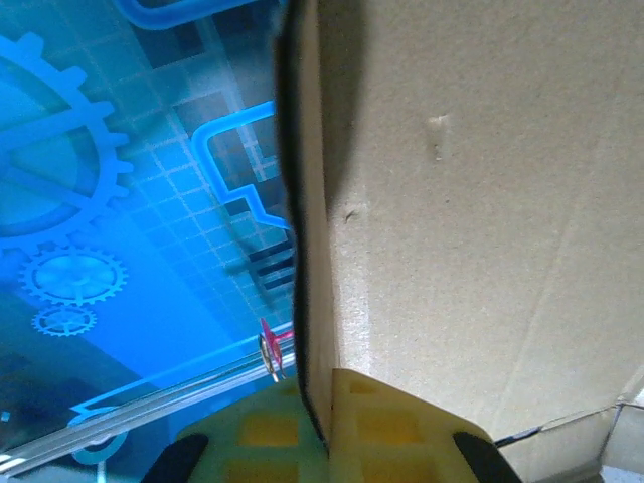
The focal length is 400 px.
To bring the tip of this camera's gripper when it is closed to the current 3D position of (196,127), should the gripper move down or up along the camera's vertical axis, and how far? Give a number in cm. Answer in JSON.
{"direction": "up", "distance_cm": 16.3}

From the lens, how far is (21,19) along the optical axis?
311mm

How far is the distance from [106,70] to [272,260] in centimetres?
35.3

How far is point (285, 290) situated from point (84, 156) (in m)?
0.392

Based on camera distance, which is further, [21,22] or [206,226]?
[206,226]

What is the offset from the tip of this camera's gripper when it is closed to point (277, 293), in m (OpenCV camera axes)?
(-0.084, 0.051, 0.614)

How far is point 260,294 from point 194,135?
33.4 centimetres

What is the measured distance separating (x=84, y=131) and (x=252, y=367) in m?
0.583

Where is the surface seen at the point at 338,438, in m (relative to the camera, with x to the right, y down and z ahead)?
(0.002, 0.031, 0.064)

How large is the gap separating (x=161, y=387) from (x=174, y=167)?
563 mm

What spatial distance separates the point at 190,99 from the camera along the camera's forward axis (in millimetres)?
400

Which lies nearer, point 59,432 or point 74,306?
point 74,306

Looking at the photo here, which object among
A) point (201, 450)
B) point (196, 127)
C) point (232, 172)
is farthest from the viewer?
point (232, 172)

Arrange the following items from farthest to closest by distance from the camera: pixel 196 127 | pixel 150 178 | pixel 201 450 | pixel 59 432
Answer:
pixel 59 432, pixel 150 178, pixel 196 127, pixel 201 450

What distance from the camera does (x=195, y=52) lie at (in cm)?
36.9

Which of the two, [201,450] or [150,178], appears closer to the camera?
[201,450]

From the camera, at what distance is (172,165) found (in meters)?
0.452

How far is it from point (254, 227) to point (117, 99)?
0.244 metres

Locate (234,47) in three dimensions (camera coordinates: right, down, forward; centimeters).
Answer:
(-8.5, -19.0, 37.7)

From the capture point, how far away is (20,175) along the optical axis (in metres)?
0.402

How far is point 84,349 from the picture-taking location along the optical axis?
0.648 meters

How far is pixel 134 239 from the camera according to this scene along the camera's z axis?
51.4 centimetres

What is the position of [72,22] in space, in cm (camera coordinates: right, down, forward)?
(-20.7, -18.4, 32.2)

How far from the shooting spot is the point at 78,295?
554 millimetres

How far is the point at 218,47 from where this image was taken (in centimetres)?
37.2

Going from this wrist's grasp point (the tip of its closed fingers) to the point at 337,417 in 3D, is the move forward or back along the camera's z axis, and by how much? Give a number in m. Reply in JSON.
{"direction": "back", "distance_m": 0.023}

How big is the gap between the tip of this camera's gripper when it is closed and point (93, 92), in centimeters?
39.3
